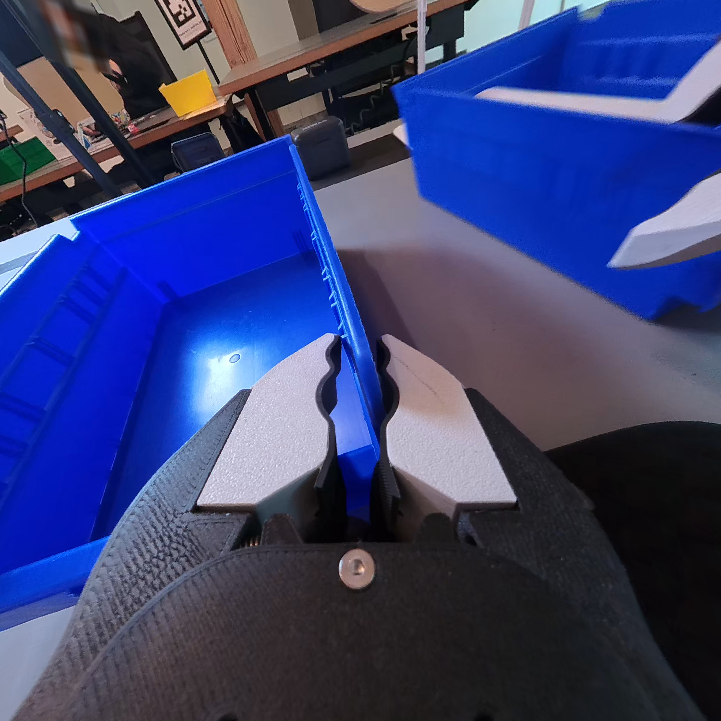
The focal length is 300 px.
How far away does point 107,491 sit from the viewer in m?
0.203

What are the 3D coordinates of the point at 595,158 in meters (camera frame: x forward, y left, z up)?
(0.157, -0.122, 0.105)

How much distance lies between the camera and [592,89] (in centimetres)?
30.4

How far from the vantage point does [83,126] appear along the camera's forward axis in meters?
1.380

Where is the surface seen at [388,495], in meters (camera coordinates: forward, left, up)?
(0.076, -0.007, -0.034)

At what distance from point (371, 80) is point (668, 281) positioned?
6.386 ft

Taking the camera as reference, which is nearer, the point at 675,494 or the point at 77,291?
the point at 675,494

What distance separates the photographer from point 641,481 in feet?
0.400

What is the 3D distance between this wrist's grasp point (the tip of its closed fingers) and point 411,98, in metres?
0.255

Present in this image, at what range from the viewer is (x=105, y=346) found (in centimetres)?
24.8

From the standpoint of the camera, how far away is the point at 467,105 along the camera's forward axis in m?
0.213

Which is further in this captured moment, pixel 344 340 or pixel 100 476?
pixel 100 476

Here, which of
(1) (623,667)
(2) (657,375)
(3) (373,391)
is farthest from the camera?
(2) (657,375)

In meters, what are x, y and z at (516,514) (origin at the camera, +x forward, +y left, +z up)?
(0.061, -0.032, -0.031)

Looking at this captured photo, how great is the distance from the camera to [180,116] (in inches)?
52.75

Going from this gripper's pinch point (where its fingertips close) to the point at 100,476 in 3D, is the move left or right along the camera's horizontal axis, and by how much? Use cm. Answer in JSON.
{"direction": "left", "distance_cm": 17.5}

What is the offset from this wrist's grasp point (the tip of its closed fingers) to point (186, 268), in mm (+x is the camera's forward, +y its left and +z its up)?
(175, 183, 87)

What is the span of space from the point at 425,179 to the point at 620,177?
0.206m

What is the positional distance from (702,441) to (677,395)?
1.49 inches

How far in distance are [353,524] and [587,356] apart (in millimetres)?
165

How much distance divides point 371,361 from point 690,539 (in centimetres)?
13.0

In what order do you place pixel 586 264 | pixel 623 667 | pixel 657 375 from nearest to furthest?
pixel 623 667 → pixel 657 375 → pixel 586 264

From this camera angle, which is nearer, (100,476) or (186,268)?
(100,476)

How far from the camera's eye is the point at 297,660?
1.59 inches

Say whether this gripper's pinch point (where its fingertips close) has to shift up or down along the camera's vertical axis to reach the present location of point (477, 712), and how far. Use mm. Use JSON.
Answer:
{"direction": "down", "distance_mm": 52}

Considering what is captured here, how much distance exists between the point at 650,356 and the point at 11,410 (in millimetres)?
367

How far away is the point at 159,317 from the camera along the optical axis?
323 mm
